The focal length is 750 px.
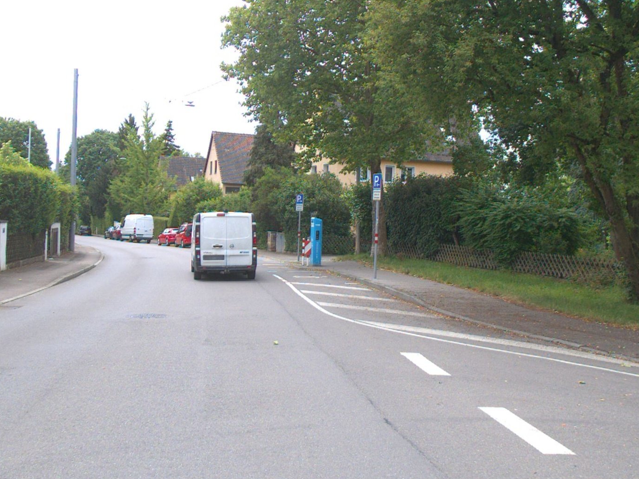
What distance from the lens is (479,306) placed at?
15.3 metres

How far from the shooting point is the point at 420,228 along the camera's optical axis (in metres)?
31.5

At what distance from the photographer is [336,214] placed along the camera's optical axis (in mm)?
42739

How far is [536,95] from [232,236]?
9.87 meters

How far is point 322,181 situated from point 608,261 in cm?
2242

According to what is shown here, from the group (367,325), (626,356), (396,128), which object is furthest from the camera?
(396,128)

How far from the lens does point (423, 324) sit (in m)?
13.0

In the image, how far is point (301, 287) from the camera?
65.9 feet

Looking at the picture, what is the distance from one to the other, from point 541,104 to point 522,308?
3.96 metres

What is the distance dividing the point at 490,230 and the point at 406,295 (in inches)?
405

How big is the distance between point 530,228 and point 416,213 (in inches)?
244

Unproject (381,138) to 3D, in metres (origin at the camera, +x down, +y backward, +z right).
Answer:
(-3.75, -29.24, 2.42)

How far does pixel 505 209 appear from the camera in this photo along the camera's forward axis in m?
26.4

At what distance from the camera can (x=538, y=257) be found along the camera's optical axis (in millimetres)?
25404

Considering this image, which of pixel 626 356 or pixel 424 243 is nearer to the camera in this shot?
pixel 626 356

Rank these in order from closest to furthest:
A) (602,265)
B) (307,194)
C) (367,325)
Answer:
1. (367,325)
2. (602,265)
3. (307,194)

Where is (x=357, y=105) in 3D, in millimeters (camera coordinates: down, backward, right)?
(-4978, -29276, 1477)

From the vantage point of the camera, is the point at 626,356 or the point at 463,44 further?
the point at 463,44

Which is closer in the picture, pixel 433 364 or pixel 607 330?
pixel 433 364

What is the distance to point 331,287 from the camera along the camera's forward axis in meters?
20.3

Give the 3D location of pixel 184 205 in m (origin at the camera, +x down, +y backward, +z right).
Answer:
(-3.02, -69.70, -12.61)

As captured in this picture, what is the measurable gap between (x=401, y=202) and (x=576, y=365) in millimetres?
22961

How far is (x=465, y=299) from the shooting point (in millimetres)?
16528
